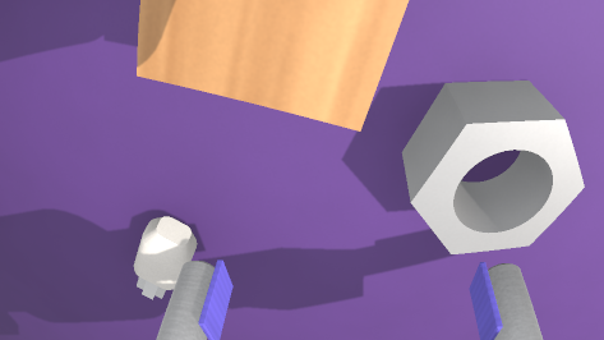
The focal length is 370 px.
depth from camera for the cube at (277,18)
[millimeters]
I'd say 45mm.

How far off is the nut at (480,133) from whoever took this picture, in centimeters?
About 6.6cm from the camera.

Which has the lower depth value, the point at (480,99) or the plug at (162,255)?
The point at (480,99) is nearer the lens.

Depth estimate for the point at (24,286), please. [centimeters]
About 18.5cm.

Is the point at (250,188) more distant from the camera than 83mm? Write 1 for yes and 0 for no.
1

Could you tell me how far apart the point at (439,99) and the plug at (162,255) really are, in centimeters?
It comes to 9.4cm.

